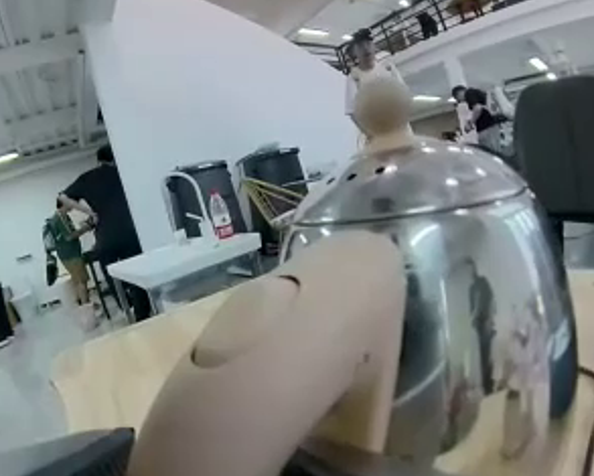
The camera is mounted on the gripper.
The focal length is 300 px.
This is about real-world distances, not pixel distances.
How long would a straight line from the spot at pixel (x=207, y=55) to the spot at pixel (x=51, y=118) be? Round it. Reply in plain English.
roughly 2.3 metres
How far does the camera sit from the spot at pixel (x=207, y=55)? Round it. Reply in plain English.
The depth is 3.1 metres.
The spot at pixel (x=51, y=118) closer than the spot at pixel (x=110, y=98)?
Nope.
